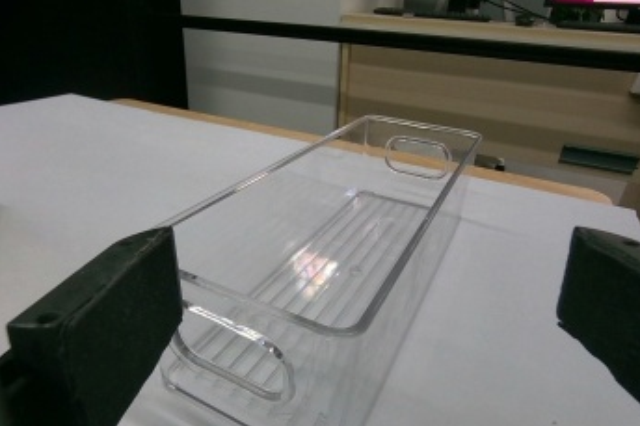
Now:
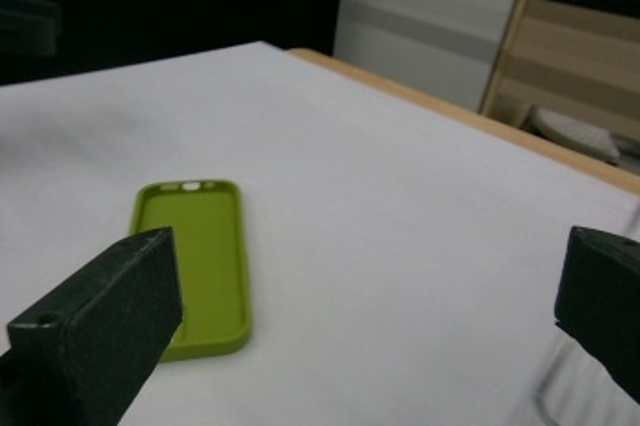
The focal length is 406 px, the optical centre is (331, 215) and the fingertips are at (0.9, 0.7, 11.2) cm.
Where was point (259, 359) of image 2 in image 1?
out of view
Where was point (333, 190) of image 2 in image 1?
[104, 190]
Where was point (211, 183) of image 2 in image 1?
out of view
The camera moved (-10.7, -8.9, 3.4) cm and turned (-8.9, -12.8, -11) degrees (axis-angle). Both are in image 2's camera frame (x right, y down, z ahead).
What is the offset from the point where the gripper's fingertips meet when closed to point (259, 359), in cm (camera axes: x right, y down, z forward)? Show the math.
Match in image 1: out of view, so can't triangulate
Depth by eye ≈ 21.7 cm
Right of the camera = (x - centre x) * depth / focal length = (259 - 331) * 21.7 / 406 = -3.8 cm
Down from the camera = (y - centre y) * depth / focal length = (359 - 215) * 21.7 / 406 = 7.7 cm
Offset = (right, down, depth) - fingertips = (-3.8, 7.7, 21.7) - (0.9, 0.7, 11.2) = (-4.7, 7.0, 10.5) cm
Between the fingers? no
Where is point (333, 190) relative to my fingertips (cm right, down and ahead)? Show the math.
Match in image 1: (104, 190)
Lens distortion: small
Corrected for the turn = (104, 190) rotated by (8.9, 12.8, 11) degrees = (220, 99)
Parallax in x = 220 - 333 = -113 px
Pixels from centre = 220 - 331 = -111 px
Depth = (focal length * move right - pixels from centre * move ahead) / parallax = (406 * (-10.7) - (-111) * 3.4) / (-113) = (-4344.2 - (-377.4)) / (-113) = -3966.8 / (-113) = 35.1 cm
Right of the camera = (x - centre x) * depth / focal length = (333 - 331) * 35.1 / 406 = 0.2 cm
Down from the camera = (y - centre y) * depth / focal length = (190 - 215) * 35.1 / 406 = -2.2 cm
Offset = (right, down, depth) - fingertips = (0.2, -2.2, 35.1) - (0.9, 0.7, 11.2) = (-0.7, -2.9, 23.9) cm
Between the fingers? no
